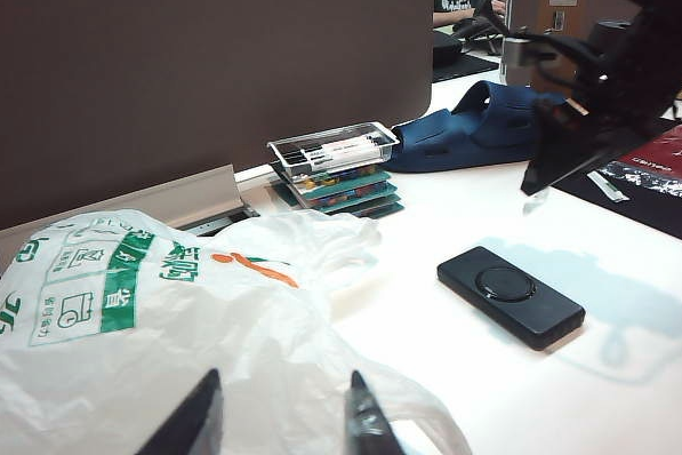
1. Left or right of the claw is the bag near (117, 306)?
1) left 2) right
1
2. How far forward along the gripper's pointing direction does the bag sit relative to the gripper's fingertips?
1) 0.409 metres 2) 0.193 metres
2
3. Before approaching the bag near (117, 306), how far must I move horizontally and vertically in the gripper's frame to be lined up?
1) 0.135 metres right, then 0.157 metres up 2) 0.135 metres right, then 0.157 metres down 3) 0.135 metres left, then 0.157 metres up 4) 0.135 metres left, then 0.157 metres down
4
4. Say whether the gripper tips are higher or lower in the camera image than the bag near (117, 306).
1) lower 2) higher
1
